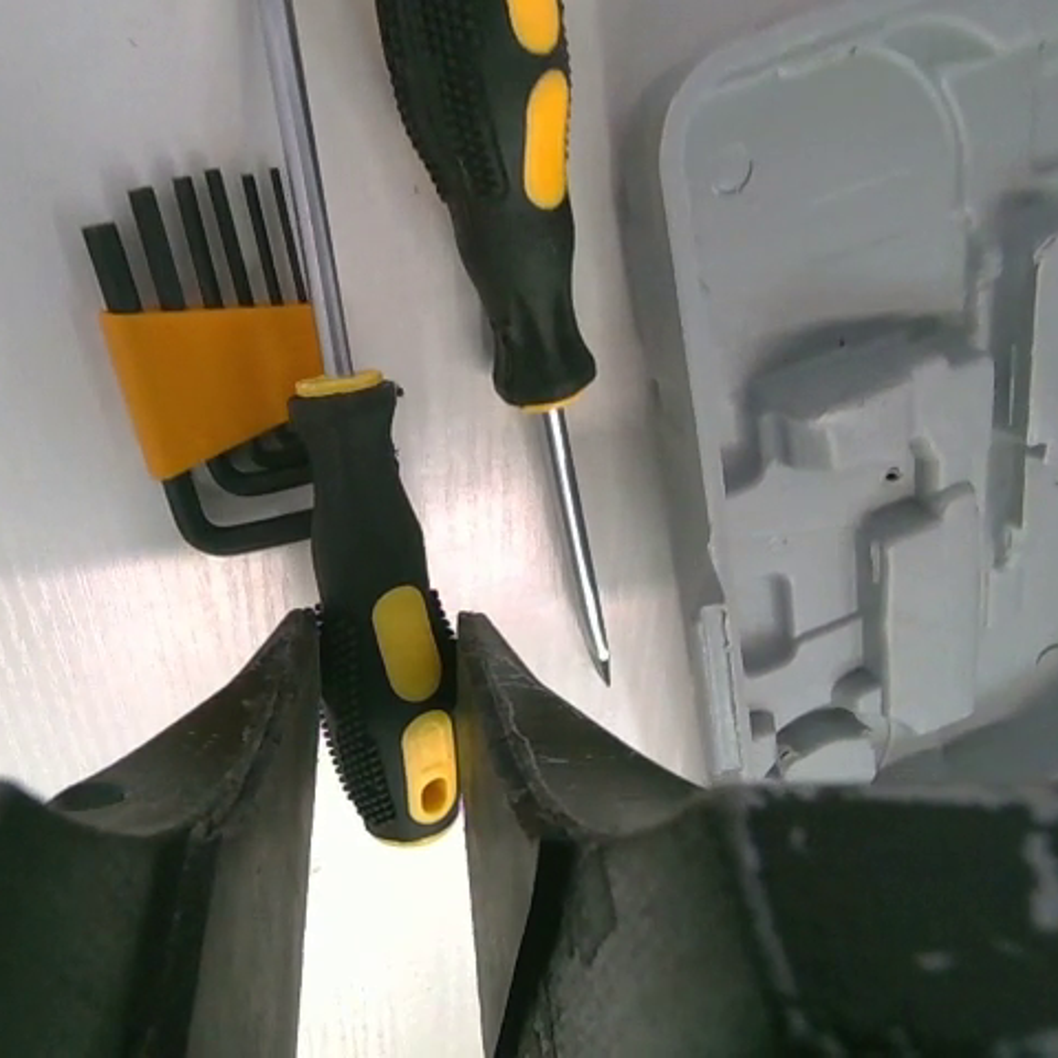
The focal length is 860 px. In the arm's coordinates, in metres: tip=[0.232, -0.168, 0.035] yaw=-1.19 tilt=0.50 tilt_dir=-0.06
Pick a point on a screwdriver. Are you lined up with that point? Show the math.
Screwdriver: pixel (479, 67)
Going straight down, the gripper lands at: (388, 637)
Error right in the image ~ 0.015 m
Error up in the image ~ 0.088 m
Image right, in the arm's axes = (cos(yaw), sin(yaw)) = (cos(-1.19), sin(-1.19)) = (0.372, -0.928)
Image up, in the arm's axes = (-sin(yaw), cos(yaw)) = (0.928, 0.372)
Move = error right * image right + error up * image up = 0.015 * (0.372, -0.928) + 0.088 * (0.928, 0.372) = (0.087, 0.019) m
Goal = tip + move = (0.232, -0.168) + (0.087, 0.019) = (0.319, -0.149) m
Length of the move = sqrt(0.087**2 + 0.019**2) = 0.089 m
Lined up (within 0.02 m)? 0.089 >= 0.02, so no
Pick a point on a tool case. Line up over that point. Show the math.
Tool case: pixel (862, 210)
Going straight down, the gripper lands at: (388, 637)
Error right in the image ~ 0.097 m
Error up in the image ~ 0.067 m
Image right, in the arm's axes = (cos(yaw), sin(yaw)) = (cos(-1.19), sin(-1.19)) = (0.372, -0.928)
Image up, in the arm's axes = (-sin(yaw), cos(yaw)) = (0.928, 0.372)
Move = error right * image right + error up * image up = 0.097 * (0.372, -0.928) + 0.067 * (0.928, 0.372) = (0.098, -0.065) m
Goal = tip + move = (0.232, -0.168) + (0.098, -0.065) = (0.330, -0.233) m
Length of the move = sqrt(0.098**2 + (-0.065)**2) = 0.118 m
Lined up before the move (within 0.02 m)? 0.118 >= 0.02, so no
